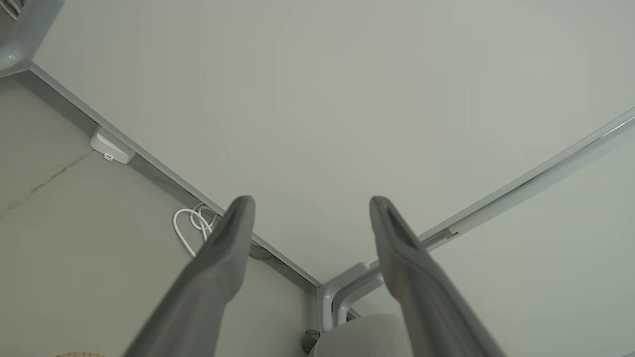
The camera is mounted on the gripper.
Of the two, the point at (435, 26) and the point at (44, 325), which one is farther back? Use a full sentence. Between the point at (435, 26) and the point at (44, 325), the more distant from the lens is the point at (435, 26).
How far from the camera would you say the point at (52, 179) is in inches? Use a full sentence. The point at (52, 179) appears at a camera distance of 23.7 inches.
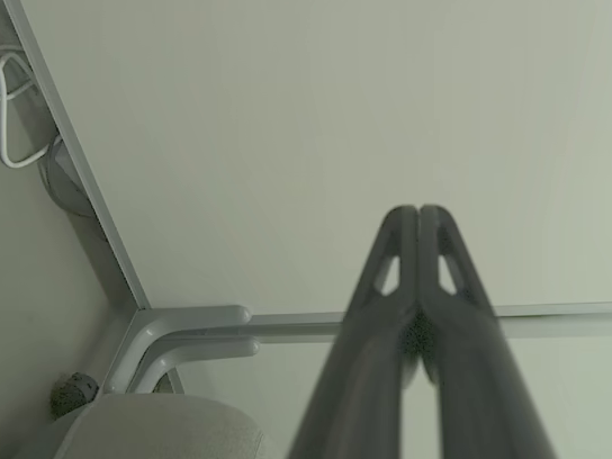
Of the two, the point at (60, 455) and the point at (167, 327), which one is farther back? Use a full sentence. Between the point at (60, 455) and the point at (167, 327), the more distant from the lens is the point at (167, 327).
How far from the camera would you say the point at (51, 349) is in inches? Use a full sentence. The point at (51, 349) appears at a camera distance of 35.3 inches.
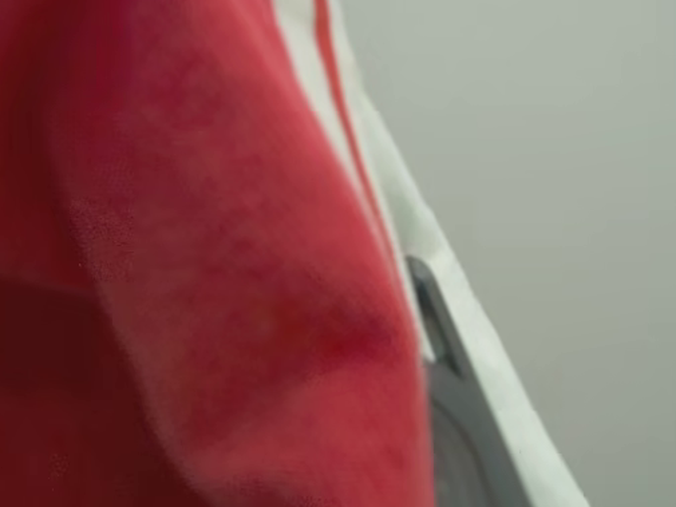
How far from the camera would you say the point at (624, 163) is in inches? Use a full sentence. The point at (624, 163) appears at a camera distance of 28.4 inches.
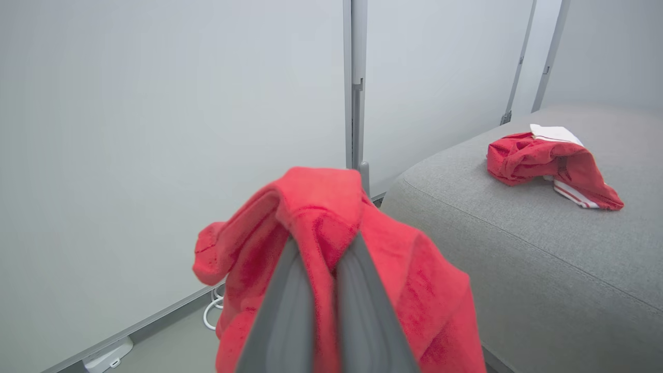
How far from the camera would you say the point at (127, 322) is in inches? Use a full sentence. The point at (127, 322) appears at a camera distance of 21.3 inches.
